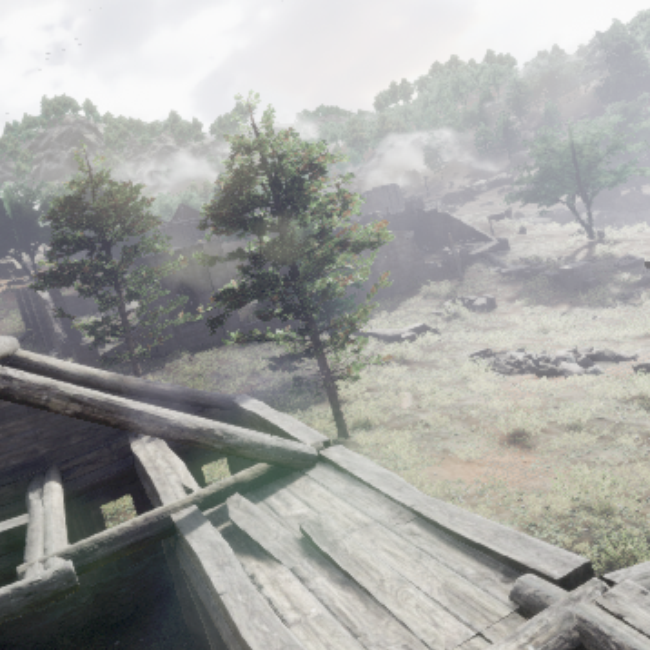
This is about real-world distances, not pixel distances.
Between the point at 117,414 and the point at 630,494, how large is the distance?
1263cm

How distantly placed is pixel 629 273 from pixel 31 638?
40164 millimetres

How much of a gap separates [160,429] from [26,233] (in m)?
66.8

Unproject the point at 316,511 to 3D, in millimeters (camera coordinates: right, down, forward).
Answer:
(-168, 2427, 7704)

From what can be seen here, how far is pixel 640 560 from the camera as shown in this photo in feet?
40.2

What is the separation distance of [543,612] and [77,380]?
964 centimetres

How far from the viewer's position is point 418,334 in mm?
33692

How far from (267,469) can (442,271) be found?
132 feet

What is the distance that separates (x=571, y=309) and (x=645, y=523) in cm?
2498

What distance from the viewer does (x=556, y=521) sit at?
1387cm

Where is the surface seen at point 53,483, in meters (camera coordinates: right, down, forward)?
(-5.16, 3.02, 10.34)

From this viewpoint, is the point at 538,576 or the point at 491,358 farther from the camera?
the point at 491,358

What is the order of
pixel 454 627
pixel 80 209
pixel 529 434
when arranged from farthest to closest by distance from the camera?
pixel 80 209 > pixel 529 434 > pixel 454 627

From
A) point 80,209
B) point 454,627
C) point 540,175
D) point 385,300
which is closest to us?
point 454,627

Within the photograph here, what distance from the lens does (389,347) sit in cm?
3149

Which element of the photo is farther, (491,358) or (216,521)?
(491,358)

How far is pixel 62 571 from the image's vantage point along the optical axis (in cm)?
724

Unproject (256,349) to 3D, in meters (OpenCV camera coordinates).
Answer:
(-4.17, 1.45, 33.63)

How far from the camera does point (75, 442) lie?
11.7 m

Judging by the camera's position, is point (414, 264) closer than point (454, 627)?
No

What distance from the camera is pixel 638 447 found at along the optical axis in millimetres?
17654

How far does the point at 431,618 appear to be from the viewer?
5443 mm

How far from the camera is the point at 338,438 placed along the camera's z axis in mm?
19976
